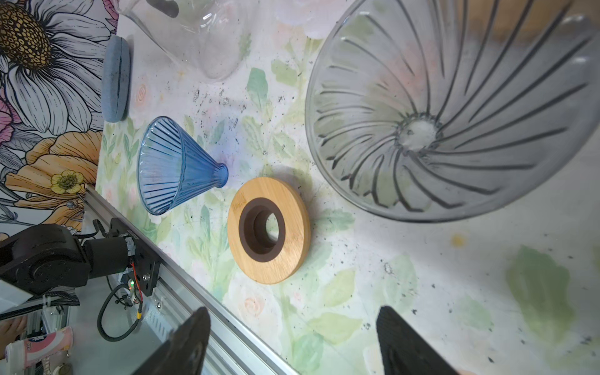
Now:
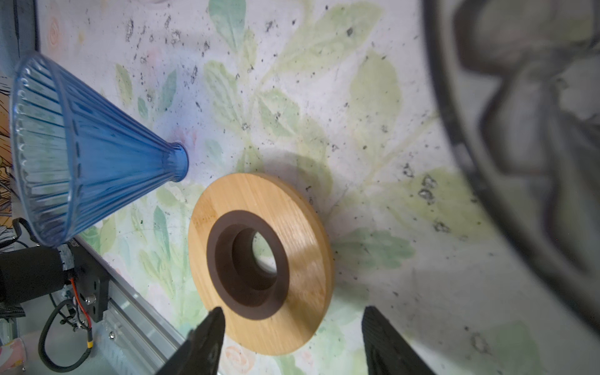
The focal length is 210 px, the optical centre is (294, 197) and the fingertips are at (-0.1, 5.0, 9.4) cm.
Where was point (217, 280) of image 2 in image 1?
[244, 241]
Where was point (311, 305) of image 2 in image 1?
[296, 247]
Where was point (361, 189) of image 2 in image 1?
[327, 186]
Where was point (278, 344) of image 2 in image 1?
[278, 275]
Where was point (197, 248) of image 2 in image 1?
[233, 224]
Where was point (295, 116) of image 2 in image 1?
[292, 146]
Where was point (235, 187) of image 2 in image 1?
[257, 185]
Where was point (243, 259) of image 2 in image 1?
[260, 231]
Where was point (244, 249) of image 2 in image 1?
[261, 225]
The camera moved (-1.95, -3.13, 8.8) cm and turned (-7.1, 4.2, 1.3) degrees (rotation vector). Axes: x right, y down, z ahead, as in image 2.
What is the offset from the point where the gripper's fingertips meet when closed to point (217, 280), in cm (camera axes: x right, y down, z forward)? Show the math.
In image 1: (244, 241)
Lens distortion: small
Without the rotation = (244, 241) rotated by (7.1, -4.2, -1.3) degrees = (229, 216)
Shift in y = 216 − 280 = -64 px
Pixels from centre = 216 − 197 = 19 px
Depth = (focal length × move down − pixels from centre × move ahead) ÷ shift = (210 × (-3.13) − 19 × 8.8) ÷ (-64) = (-657.3 − 167.2) ÷ (-64) = -824.5 ÷ (-64) = 12.9 cm
Right of the camera ≈ -4.7 cm
Down from the camera ≈ 4.7 cm
Offset = (right, down, depth) − fingertips = (-4.7, 4.7, 12.9) − (-0.1, 5.0, 9.4) = (-4.6, -0.3, 3.5) cm
Between the fingers? no
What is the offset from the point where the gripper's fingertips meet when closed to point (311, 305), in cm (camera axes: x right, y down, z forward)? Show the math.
In image 1: (296, 247)
Lens distortion: small
Without the rotation = (296, 247) rotated by (7.1, -4.2, -1.3) degrees = (282, 220)
Shift in y = 220 − 305 = -85 px
Pixels from centre = 220 − 197 = 23 px
Depth = (focal length × move down − pixels from centre × move ahead) ÷ shift = (210 × (-3.13) − 23 × 8.8) ÷ (-85) = (-657.3 − 202.4) ÷ (-85) = -859.7 ÷ (-85) = 10.1 cm
Right of the camera ≈ 0.8 cm
Down from the camera ≈ 4.8 cm
Offset = (right, down, depth) − fingertips = (0.8, 4.8, 10.1) − (-0.1, 5.0, 9.4) = (0.9, -0.2, 0.7) cm
Between the fingers? maybe
